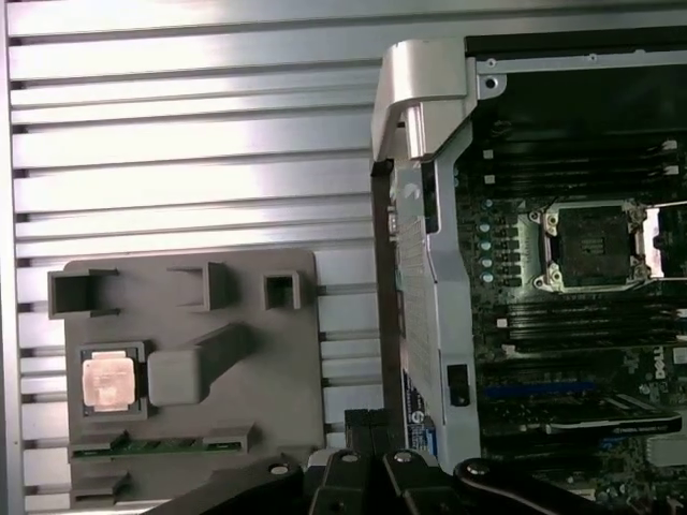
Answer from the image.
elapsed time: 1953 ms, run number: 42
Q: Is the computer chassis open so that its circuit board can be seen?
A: Yes, it is open.
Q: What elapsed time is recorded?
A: 1953 ms
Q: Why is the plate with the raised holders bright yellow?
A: The plate isn't bright yellow; it is grey.
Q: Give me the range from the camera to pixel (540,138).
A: ~35.3 cm
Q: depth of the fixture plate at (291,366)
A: ~36.5 cm
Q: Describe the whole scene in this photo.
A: An open computer chassis with a dark circuit board sits on a slatted metal surface. Beside it is a grey plate with raised holders, some of which hold parts, including a square chip-like piece and a green stick-shaped board. Dark gripper parts are visible at the bottom edge.
